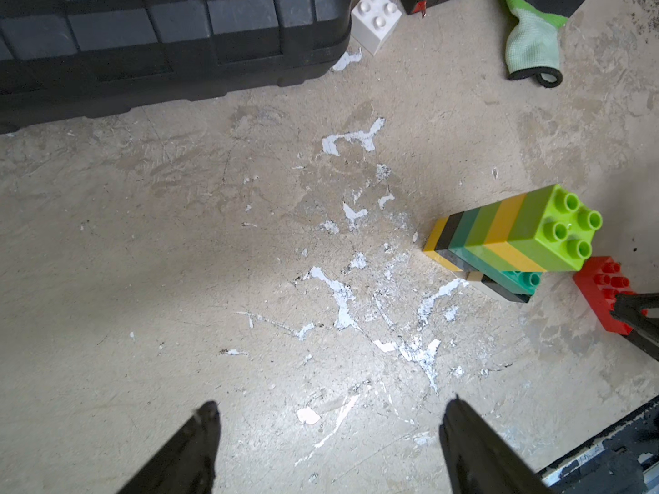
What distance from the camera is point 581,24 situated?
31.5 centimetres

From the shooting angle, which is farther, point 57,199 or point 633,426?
point 633,426

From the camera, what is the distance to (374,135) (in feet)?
0.85

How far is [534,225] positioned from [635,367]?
279mm

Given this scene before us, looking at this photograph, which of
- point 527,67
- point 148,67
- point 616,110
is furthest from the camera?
point 616,110

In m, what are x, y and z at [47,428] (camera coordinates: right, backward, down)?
(-0.181, -0.203, 0.110)

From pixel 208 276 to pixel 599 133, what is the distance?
1.314 feet

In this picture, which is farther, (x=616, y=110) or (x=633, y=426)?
(x=616, y=110)

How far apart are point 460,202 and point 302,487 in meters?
0.25

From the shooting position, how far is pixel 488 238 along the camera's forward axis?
18.3cm

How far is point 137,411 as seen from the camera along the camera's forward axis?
0.21 metres

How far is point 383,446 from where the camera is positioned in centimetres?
24.3

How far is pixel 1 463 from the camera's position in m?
0.20

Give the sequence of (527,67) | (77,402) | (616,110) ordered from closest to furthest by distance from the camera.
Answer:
1. (77,402)
2. (527,67)
3. (616,110)

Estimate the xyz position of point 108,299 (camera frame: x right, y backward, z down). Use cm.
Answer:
(-15.1, -21.4, 3.4)

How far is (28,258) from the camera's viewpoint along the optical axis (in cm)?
20.7

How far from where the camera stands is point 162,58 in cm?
17.4

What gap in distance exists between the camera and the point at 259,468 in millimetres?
225

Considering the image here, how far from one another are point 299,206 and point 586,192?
0.29m

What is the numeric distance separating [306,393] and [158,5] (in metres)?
0.24

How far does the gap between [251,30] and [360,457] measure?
28.6 cm

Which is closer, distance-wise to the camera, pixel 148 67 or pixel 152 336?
pixel 148 67

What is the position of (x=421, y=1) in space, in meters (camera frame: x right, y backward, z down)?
(0.080, -0.262, -0.199)
